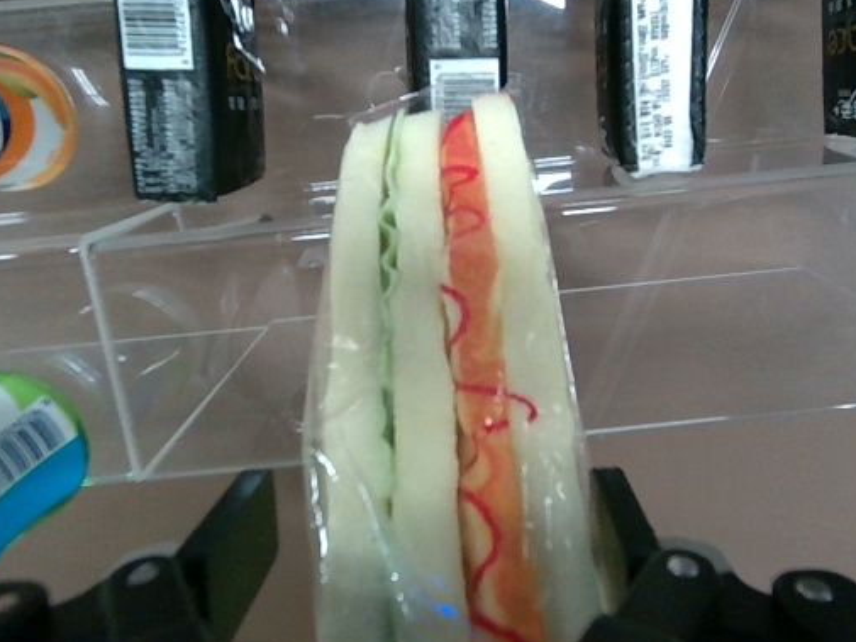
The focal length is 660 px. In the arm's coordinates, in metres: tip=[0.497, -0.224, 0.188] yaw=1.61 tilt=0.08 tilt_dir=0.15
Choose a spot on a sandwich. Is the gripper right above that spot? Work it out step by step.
Sandwich: at (446, 412)
Where the gripper would land: (437, 484)
Gap right in the image: about 0.004 m
Gap up in the image: about 0.027 m
Image right, in the arm's axes = (cos(yaw), sin(yaw)) = (cos(1.61), sin(1.61)) = (-0.039, 0.999)
Image up, in the arm's axes = (-sin(yaw), cos(yaw)) = (-0.999, -0.039)
Move = gap right * image right + gap up * image up = 0.004 * (-0.039, 0.999) + 0.027 * (-0.999, -0.039) = (-0.027, 0.003) m
New position = tip + move = (0.497, -0.224) + (-0.027, 0.003) = (0.470, -0.221) m
Length of the move = sqrt((-0.027)^2 + 0.003^2) = 0.027 m
Lined up (within 0.02 m)? 0.027 >= 0.02, so no
